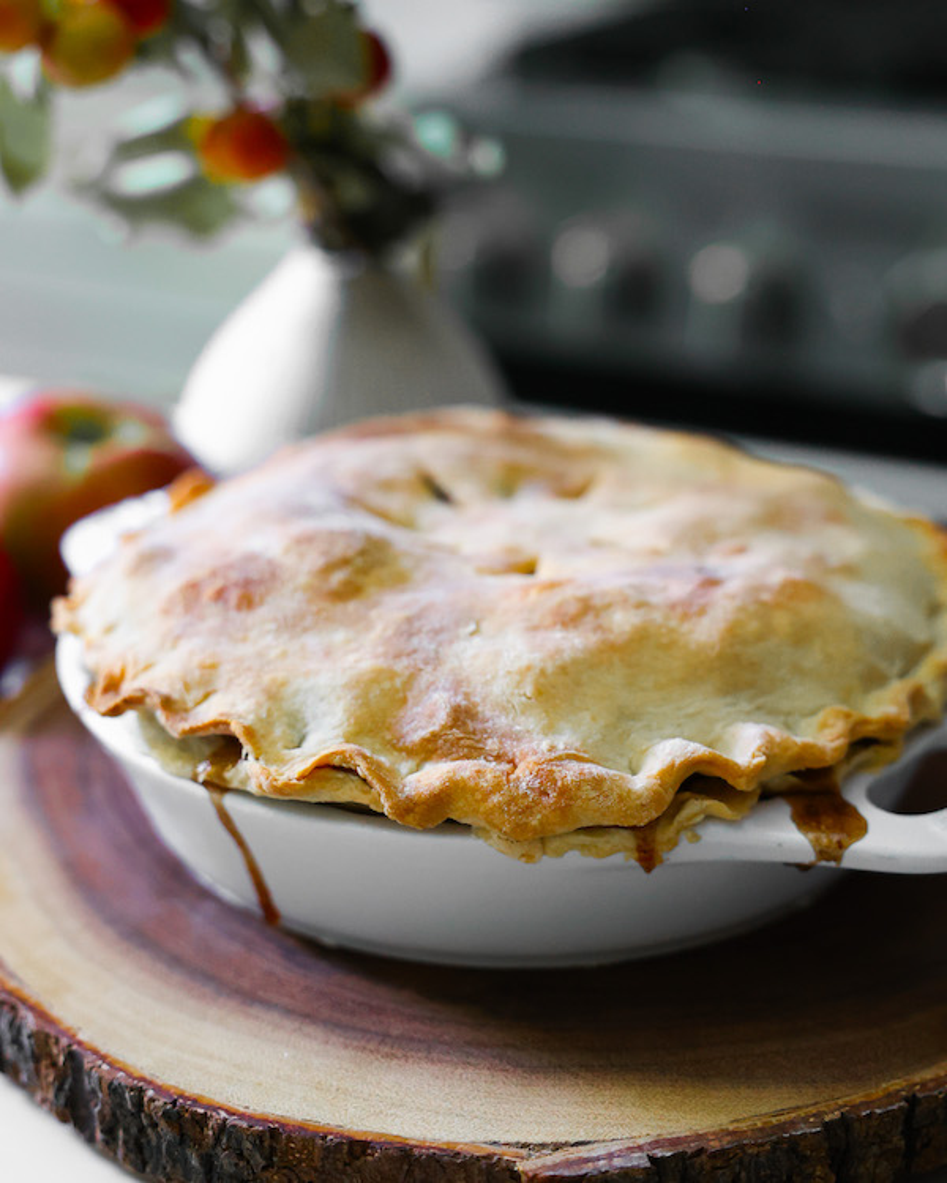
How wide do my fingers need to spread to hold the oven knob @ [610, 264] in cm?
around 5.8 cm

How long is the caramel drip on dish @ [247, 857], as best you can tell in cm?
around 4.0 cm

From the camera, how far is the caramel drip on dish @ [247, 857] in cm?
around 52.9 cm

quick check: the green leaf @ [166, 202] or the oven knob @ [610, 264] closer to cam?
the green leaf

